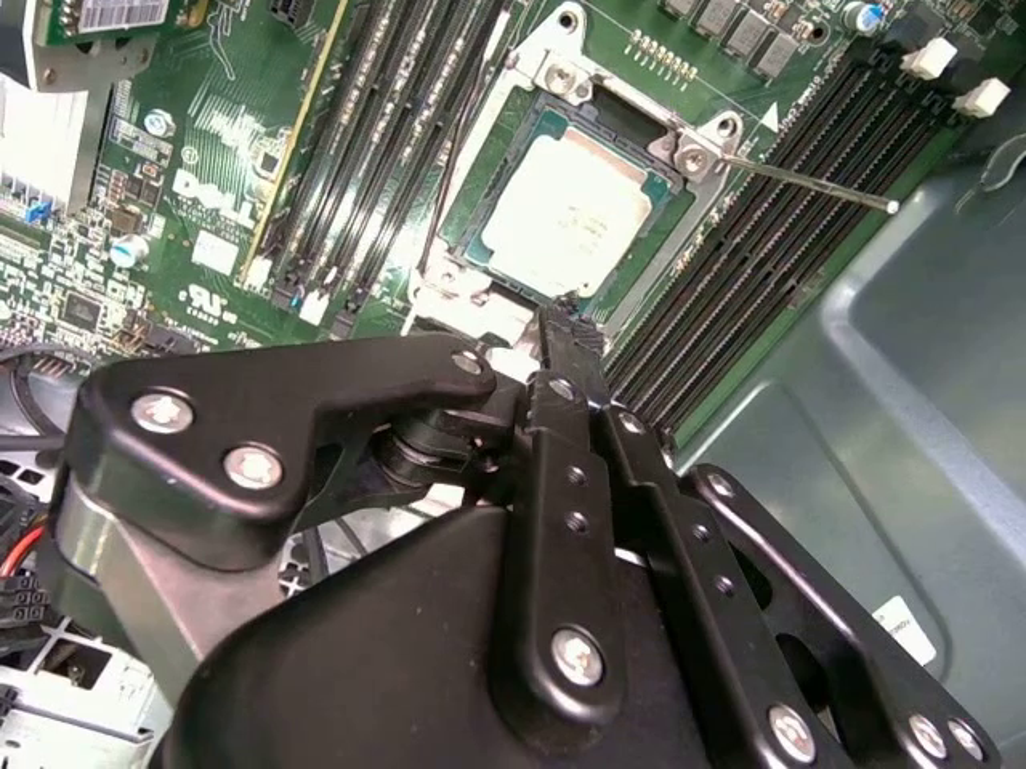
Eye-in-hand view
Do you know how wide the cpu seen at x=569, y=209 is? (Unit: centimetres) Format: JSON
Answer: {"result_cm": 4.2}
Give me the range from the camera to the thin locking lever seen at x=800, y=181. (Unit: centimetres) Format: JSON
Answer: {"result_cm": 15.0}
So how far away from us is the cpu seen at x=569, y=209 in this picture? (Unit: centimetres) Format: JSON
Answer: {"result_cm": 19.3}
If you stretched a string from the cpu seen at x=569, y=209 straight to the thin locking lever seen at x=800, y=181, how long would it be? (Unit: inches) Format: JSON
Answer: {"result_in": 2.6}
